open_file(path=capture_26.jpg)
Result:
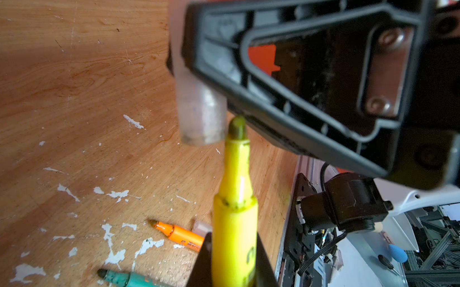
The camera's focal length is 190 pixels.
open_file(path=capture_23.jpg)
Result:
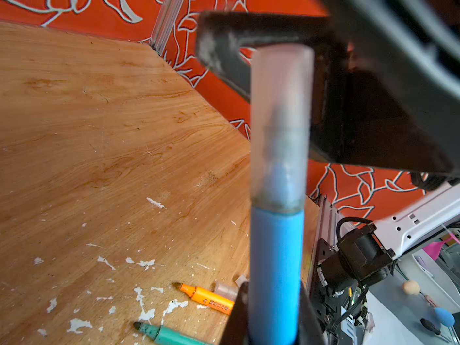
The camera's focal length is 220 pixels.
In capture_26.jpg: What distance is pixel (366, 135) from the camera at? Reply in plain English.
The distance from the camera to pixel (366, 135) comes out to 67 millimeters.
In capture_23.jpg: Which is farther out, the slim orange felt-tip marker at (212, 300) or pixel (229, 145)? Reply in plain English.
Between pixel (229, 145) and the slim orange felt-tip marker at (212, 300), the one that lies farther from the camera is pixel (229, 145).
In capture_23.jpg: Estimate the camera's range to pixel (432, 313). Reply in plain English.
From the look of it, pixel (432, 313) is 583 millimeters from the camera.
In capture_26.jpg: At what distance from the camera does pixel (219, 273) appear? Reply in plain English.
Relative to the camera, pixel (219, 273) sits at a depth of 64 millimeters.
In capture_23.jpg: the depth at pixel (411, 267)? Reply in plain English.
From the lens, pixel (411, 267) is about 635 millimeters away.
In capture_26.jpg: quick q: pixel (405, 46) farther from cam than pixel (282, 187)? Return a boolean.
False
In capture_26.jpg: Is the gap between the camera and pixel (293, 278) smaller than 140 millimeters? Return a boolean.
False
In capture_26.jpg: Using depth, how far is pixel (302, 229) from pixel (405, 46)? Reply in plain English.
The real-world distance between pixel (302, 229) and pixel (405, 46) is approximately 376 millimeters.
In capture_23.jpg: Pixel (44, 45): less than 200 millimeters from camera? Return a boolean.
False
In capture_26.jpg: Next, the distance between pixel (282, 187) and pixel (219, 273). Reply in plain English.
As the crow flies, pixel (282, 187) to pixel (219, 273) is 367 millimeters.
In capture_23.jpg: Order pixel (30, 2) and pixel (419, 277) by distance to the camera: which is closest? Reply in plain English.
Of pixel (30, 2) and pixel (419, 277), nearest the camera position is pixel (30, 2).
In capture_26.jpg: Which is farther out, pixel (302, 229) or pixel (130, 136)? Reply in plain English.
Of pixel (302, 229) and pixel (130, 136), the one with the larger depth is pixel (302, 229).
